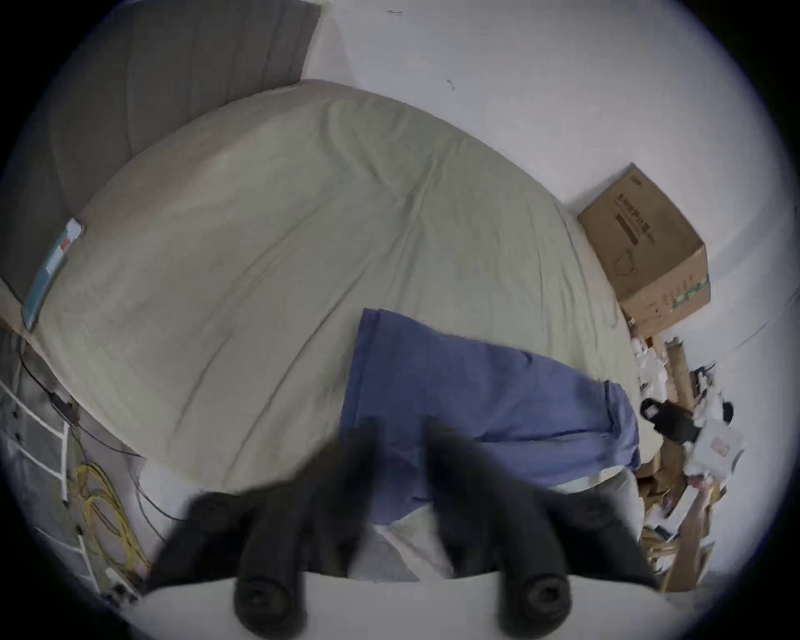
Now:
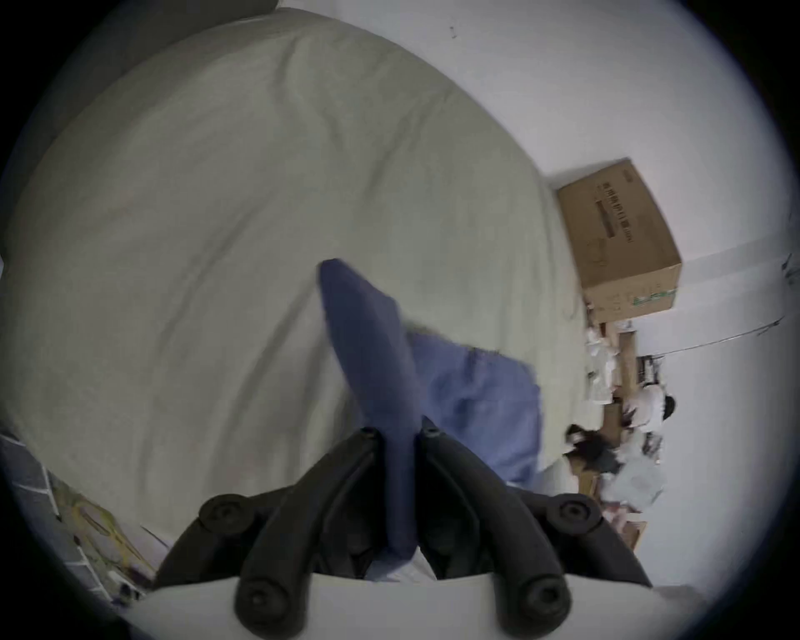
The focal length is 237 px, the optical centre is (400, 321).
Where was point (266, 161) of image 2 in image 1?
[324, 190]
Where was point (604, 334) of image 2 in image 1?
[651, 346]
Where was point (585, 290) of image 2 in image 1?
[622, 303]
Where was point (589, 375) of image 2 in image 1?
[642, 386]
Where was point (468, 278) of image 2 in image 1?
[502, 281]
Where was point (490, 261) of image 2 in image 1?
[520, 269]
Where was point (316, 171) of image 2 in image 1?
[364, 198]
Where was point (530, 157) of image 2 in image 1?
[545, 187]
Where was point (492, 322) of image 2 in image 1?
[532, 320]
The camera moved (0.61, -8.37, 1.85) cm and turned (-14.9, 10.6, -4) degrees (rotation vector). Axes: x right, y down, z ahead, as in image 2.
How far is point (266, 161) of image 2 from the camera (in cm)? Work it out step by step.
Same point in image 1: (324, 190)
Lens distortion: too large to triangulate
Estimated depth ≈ 18.4 cm
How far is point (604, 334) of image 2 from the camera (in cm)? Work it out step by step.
Same point in image 1: (651, 346)
Lens distortion: too large to triangulate
Estimated depth ≈ 104.9 cm
